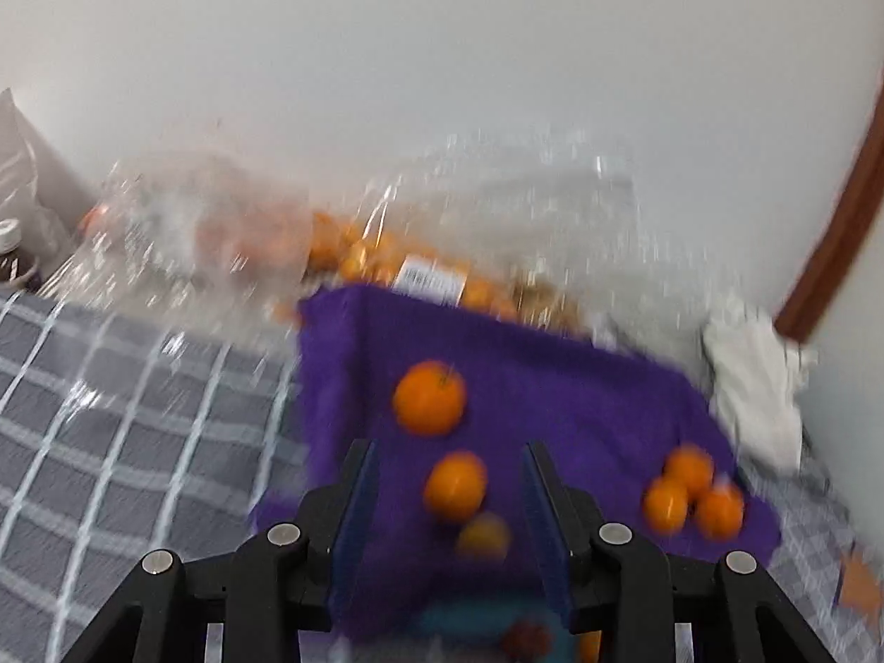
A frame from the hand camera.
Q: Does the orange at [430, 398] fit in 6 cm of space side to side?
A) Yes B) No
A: A) Yes
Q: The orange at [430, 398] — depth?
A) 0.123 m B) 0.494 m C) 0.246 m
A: C) 0.246 m
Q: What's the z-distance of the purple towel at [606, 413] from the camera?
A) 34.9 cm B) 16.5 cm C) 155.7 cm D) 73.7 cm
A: A) 34.9 cm
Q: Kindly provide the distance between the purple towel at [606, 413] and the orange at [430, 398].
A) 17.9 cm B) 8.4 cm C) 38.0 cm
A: A) 17.9 cm
